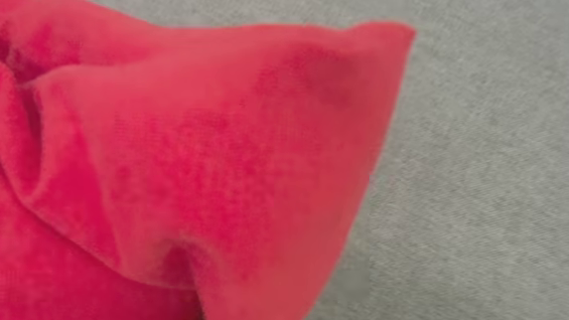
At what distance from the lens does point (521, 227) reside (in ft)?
0.62

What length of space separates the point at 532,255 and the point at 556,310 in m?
0.02

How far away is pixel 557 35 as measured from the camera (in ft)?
0.76

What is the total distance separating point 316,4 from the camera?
0.22m

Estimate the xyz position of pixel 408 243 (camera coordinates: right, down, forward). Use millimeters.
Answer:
(45, 31, 182)

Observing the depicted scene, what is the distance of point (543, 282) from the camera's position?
0.18 m

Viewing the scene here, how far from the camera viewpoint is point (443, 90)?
0.686ft

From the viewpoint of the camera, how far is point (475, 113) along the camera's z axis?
20.7 cm

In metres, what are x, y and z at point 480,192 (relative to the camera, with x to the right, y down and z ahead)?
(0.074, 0.013, 0.194)

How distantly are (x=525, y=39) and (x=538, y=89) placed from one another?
0.083ft

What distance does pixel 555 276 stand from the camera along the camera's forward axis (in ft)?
0.61

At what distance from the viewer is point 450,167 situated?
196 millimetres

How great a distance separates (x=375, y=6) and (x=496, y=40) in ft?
0.18

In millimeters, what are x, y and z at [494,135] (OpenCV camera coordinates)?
(82, -9, 204)

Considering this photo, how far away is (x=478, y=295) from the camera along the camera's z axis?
0.587 ft
